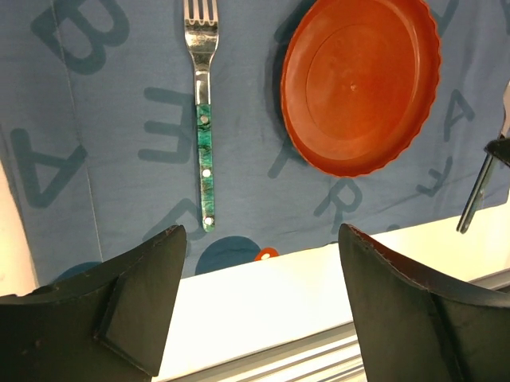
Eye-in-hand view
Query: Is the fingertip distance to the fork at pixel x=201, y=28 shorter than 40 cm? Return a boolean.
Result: true
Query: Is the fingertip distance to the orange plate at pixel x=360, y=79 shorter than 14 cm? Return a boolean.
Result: false
